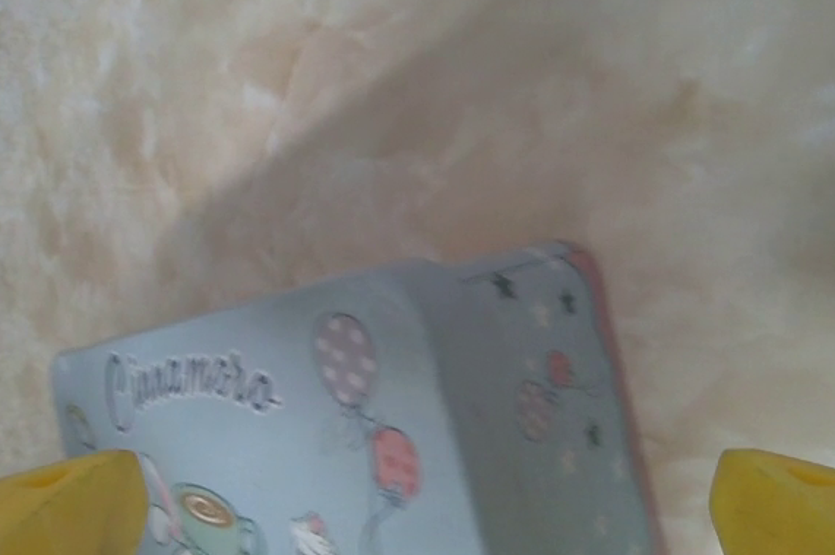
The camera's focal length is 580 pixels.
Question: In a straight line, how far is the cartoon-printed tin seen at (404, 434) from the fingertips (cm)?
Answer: 0.8 cm

